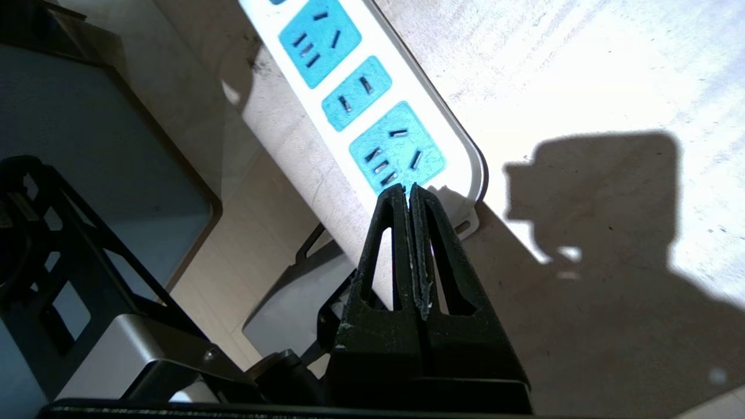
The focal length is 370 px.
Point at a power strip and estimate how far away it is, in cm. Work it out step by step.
Pixel: (397, 140)
Endpoints: (322, 137), (424, 74)
Size in pixels = sqrt((424 - 322)**2 + (137 - 74)**2) = 120 px
Physical size ~ 5.6 cm
Depth = focal length * physical size / size in pixels = 370 * 5.6 / 120 = 17.3 cm
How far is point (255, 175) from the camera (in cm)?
122.1
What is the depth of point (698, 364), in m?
0.138
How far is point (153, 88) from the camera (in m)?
1.381
